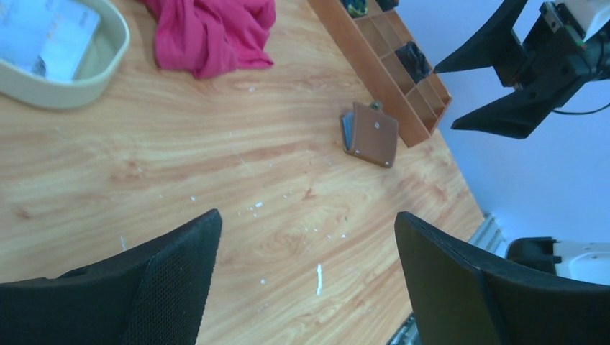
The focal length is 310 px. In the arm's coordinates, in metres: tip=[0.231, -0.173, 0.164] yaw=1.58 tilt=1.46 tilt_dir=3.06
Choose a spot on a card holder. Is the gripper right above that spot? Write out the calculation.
Card holder: pixel (369, 127)
Spot straight below the gripper: (189, 276)
Gap right in the picture ≈ 0.214 m
Gap up in the picture ≈ 0.258 m
Picture right, in the arm's axes = (cos(yaw), sin(yaw)) = (cos(1.58), sin(1.58)) = (-0.009, 1.000)
Picture up, in the arm's axes = (-sin(yaw), cos(yaw)) = (-1.000, -0.009)
Move = gap right * picture right + gap up * picture up = 0.214 * (-0.009, 1.000) + 0.258 * (-1.000, -0.009) = (-0.260, 0.212) m
Goal = tip + move = (0.231, -0.173) + (-0.260, 0.212) = (-0.029, 0.039) m
Distance to move = sqrt((-0.260)^2 + 0.212^2) = 0.335 m
Lined up (within 0.02 m)? 0.335 >= 0.02, so no
